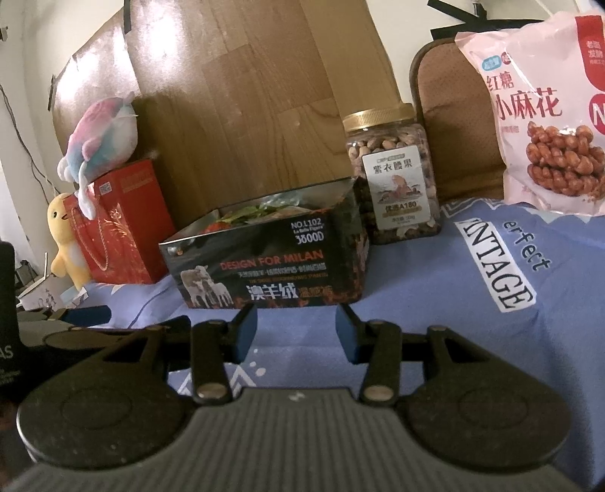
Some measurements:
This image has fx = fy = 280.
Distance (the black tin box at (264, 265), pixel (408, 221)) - 17.1cm
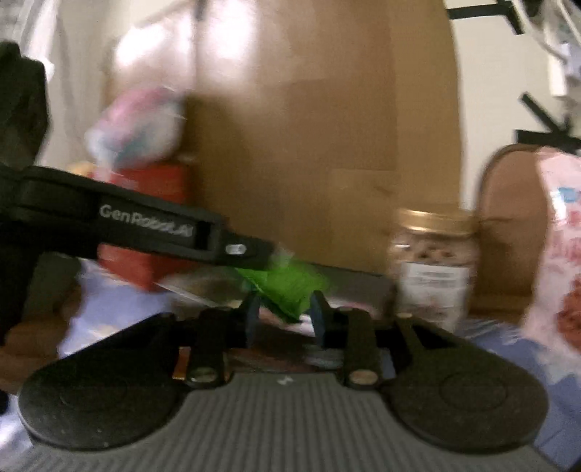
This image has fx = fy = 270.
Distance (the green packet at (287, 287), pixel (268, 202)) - 26.2cm
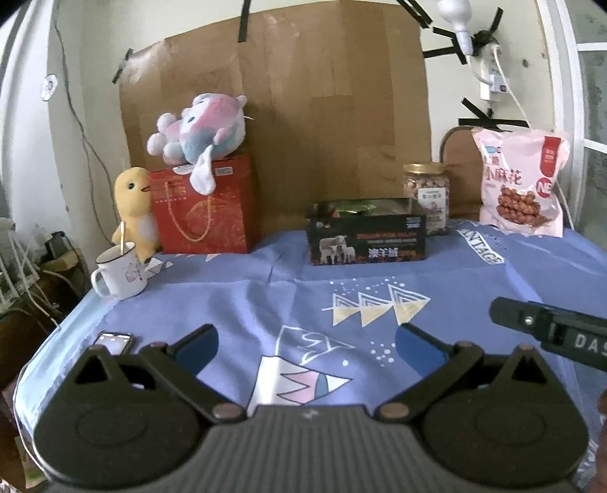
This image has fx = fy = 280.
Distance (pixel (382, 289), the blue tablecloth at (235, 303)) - 21.8cm
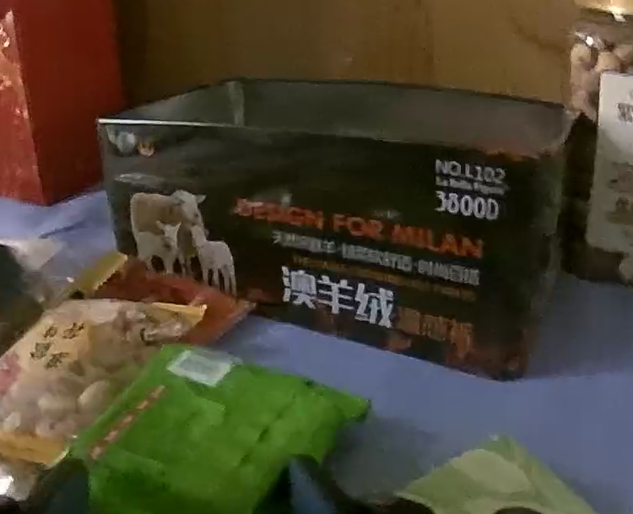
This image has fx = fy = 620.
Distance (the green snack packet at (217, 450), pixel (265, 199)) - 12.2cm
